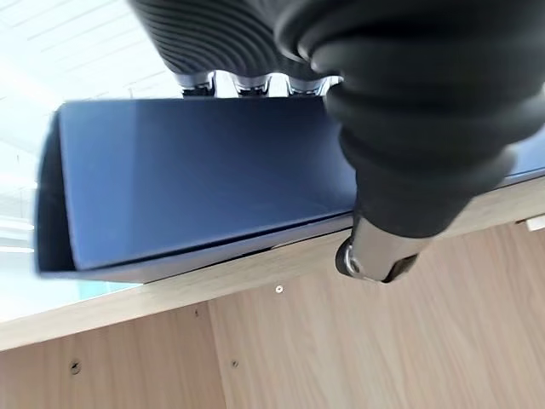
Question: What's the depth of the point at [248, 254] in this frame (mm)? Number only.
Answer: 128

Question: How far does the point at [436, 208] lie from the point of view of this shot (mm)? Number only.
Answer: 60

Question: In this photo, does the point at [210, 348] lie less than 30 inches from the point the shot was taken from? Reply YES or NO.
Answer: YES

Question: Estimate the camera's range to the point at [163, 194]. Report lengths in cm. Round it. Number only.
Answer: 8

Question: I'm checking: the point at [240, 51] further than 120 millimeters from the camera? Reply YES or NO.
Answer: NO

